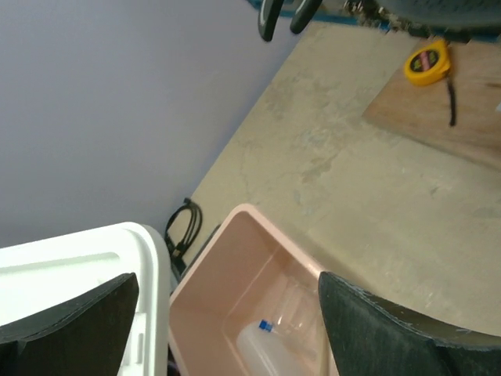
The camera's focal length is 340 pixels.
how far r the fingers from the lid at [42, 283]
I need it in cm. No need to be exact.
It's 18 centimeters.

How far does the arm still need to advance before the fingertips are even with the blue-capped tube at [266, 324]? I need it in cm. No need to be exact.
About 14 centimeters, forward only.

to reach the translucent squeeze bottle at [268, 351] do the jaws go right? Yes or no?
yes

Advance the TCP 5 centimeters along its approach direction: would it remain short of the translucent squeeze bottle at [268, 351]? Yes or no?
yes

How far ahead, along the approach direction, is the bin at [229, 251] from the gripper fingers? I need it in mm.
Roughly 220 millimeters.

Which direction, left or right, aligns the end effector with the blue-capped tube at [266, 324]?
Right, I think.

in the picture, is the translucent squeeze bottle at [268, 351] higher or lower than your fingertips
The translucent squeeze bottle at [268, 351] is lower in the picture.

